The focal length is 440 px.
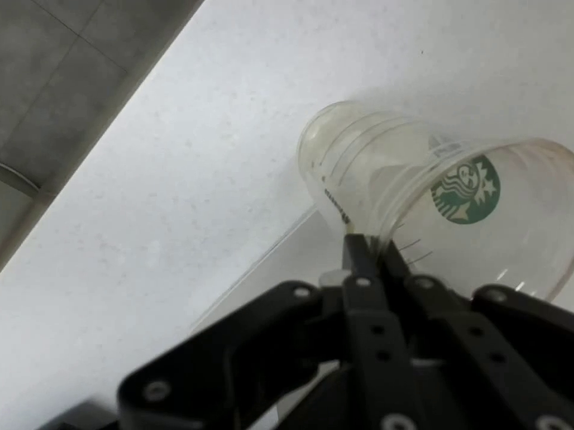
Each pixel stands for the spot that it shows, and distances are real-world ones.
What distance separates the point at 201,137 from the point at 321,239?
0.129 metres

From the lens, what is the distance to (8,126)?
1141mm

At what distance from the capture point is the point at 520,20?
0.296 metres

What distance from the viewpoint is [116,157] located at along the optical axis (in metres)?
0.307

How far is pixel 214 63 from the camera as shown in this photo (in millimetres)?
283

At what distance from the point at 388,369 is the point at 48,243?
32.3 cm

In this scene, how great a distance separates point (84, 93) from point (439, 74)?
3.440 ft

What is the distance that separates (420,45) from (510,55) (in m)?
0.070

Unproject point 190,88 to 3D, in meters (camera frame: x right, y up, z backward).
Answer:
(-0.064, 0.083, -0.289)

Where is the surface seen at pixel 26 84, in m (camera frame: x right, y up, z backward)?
(-0.647, 0.324, -1.096)

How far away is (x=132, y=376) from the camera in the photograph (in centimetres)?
8.9

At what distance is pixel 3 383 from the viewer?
1.341 ft

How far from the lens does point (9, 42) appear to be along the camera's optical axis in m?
1.042

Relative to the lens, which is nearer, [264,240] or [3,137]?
[264,240]

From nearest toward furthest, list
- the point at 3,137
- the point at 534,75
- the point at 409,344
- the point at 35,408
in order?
the point at 409,344 < the point at 534,75 < the point at 35,408 < the point at 3,137

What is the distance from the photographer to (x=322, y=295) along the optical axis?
12.7 cm

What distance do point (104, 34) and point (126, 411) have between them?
1.163m

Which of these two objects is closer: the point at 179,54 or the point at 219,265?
the point at 179,54

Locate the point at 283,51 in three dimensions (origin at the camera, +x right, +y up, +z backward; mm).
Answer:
(-3, 106, -285)

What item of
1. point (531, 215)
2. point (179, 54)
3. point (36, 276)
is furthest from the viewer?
point (36, 276)

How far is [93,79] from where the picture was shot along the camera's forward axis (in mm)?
1110

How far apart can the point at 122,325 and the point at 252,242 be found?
0.470 feet

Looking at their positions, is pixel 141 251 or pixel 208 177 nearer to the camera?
pixel 208 177
